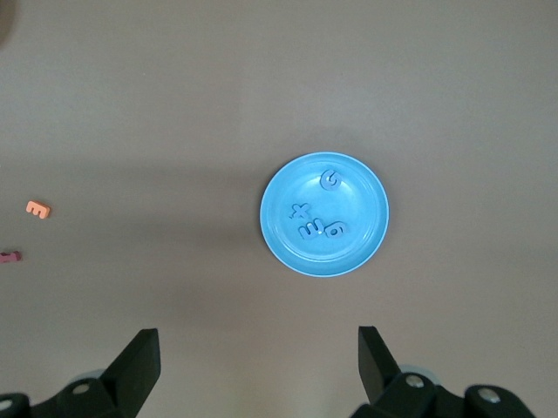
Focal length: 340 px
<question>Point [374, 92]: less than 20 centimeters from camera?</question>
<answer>no</answer>
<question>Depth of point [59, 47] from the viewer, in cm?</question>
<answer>50.5</answer>
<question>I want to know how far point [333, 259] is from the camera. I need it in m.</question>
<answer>0.549</answer>
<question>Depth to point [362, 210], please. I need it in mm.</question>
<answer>537</answer>
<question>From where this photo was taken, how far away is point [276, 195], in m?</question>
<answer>0.532</answer>
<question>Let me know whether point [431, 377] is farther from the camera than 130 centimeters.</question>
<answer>no</answer>
